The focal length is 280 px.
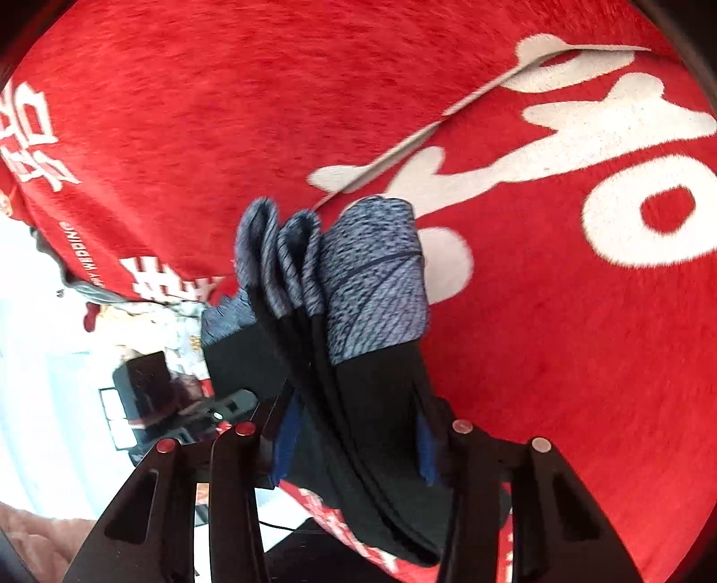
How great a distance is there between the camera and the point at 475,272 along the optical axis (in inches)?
6.10

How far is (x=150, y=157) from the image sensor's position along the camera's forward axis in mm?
169

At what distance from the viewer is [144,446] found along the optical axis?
174mm

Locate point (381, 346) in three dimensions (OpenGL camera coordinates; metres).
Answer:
(0.008, -0.016, -0.095)

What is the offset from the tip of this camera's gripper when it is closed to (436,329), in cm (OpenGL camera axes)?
(5.0, 1.8, -4.5)

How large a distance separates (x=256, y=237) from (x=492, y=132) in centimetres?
16.2

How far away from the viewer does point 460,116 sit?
0.157m

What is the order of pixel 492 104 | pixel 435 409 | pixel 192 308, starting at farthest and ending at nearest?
1. pixel 192 308
2. pixel 492 104
3. pixel 435 409

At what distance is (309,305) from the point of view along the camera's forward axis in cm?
10.2

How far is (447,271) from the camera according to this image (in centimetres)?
17.1

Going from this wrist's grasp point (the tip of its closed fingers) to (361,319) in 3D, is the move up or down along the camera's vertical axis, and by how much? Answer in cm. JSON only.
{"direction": "up", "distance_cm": 3.0}

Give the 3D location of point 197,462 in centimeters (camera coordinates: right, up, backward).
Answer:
(-4.9, -4.9, -6.2)

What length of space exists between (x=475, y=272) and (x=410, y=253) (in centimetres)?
7.5

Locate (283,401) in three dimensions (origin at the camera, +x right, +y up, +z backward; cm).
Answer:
(-2.9, -3.8, -9.8)

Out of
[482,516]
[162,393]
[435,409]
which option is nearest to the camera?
[482,516]

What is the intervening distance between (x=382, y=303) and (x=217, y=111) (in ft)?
0.561

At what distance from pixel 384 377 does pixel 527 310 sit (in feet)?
0.298

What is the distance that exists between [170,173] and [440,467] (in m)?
0.292

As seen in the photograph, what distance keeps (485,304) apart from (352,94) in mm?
155

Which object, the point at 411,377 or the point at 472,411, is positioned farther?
the point at 472,411

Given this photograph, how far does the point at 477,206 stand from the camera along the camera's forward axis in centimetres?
15.5

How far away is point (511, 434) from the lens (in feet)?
0.417

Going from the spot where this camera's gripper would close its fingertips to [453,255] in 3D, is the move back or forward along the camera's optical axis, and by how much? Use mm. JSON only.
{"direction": "forward", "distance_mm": 39}

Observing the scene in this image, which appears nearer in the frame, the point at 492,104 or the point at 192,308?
the point at 492,104

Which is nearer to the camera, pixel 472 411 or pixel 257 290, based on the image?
pixel 257 290

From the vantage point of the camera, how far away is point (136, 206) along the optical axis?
0.241m

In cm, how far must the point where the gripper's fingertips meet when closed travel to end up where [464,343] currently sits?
7.1
